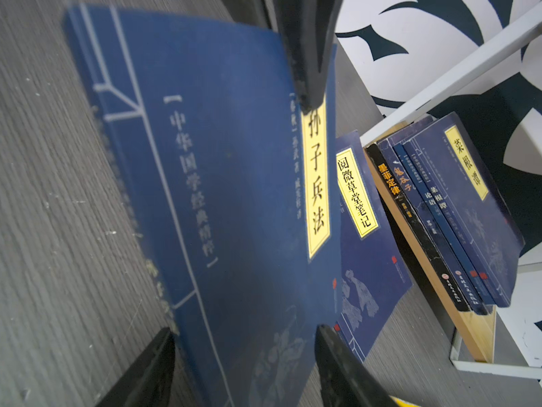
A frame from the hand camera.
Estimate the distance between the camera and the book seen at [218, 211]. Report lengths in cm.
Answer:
7.4
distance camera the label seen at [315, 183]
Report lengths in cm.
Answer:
12.6
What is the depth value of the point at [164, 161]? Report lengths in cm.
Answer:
5.8
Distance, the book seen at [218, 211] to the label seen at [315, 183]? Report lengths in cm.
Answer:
6.7
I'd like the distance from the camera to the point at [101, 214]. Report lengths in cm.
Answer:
13.2
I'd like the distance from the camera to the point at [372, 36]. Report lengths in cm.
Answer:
49.7
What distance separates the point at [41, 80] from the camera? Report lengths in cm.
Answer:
13.7
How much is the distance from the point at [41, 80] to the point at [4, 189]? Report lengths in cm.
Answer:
7.6
